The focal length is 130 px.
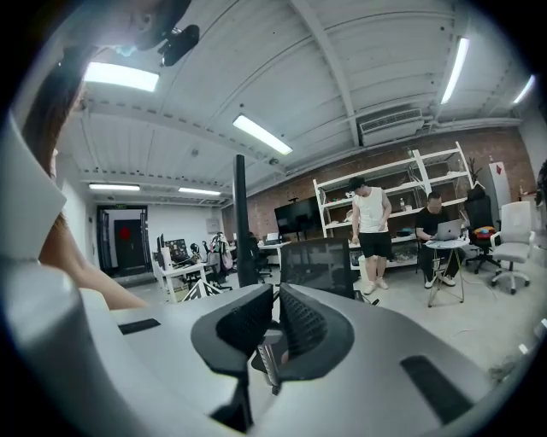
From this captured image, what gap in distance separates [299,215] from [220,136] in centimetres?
238.0

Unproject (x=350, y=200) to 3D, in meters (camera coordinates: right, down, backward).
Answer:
(1.399, -0.386, -2.230)

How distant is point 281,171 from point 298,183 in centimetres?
58.9

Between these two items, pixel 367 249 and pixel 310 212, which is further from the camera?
pixel 310 212

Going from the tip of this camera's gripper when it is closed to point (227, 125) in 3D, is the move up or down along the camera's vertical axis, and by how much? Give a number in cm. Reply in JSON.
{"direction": "up", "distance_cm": 168.1}

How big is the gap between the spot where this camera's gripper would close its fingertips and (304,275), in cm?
83.9

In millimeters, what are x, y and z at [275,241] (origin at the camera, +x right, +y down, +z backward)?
(-25, 560, -3479)

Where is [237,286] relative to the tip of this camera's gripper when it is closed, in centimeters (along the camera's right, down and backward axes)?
(-92.2, 150.3, -268.8)

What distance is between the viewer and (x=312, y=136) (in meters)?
2.496

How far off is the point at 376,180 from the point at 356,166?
57.9cm

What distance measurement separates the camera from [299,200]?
333.4 centimetres

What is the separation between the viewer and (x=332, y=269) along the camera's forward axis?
2.516 feet

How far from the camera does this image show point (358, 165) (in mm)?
2624

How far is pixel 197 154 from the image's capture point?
2347mm

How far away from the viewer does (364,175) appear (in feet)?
7.124

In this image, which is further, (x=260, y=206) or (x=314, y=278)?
(x=260, y=206)

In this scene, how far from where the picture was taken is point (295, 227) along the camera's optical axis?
3.189 meters

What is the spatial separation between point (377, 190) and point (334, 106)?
160.7cm

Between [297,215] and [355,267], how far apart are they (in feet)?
5.635

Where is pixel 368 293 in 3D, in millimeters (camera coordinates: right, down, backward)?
(1306, 1031, -1461)

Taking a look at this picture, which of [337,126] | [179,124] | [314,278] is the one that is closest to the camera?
[314,278]

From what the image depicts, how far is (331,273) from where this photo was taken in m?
0.764

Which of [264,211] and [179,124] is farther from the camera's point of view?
[264,211]

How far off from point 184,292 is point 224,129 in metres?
3.240

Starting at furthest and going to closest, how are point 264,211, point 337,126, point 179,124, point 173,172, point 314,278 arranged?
point 264,211
point 173,172
point 337,126
point 179,124
point 314,278

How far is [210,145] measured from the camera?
223.1cm

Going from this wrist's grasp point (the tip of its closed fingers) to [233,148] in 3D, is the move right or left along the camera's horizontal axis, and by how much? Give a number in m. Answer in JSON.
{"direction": "left", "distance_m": 0.827}
